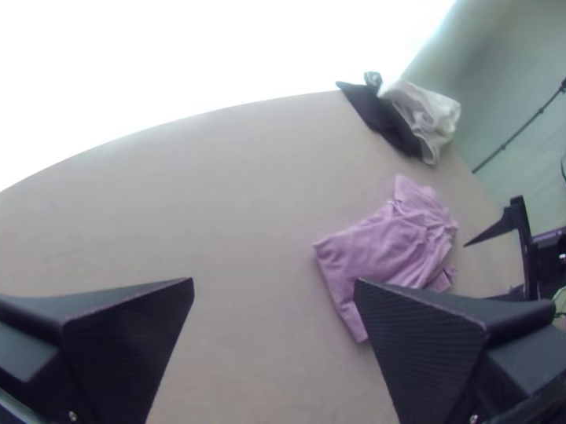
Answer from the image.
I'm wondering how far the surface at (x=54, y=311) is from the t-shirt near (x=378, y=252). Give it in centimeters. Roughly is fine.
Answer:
35 centimeters
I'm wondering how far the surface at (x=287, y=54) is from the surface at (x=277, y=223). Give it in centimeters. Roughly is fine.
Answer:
44 centimeters
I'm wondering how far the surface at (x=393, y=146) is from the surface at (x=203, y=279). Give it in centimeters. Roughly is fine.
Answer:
47 centimeters
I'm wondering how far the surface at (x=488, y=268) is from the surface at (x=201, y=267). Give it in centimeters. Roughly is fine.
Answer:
60 centimeters
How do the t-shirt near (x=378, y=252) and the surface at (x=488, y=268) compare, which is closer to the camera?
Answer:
the t-shirt near (x=378, y=252)
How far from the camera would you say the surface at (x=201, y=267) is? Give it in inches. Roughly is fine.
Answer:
11 inches
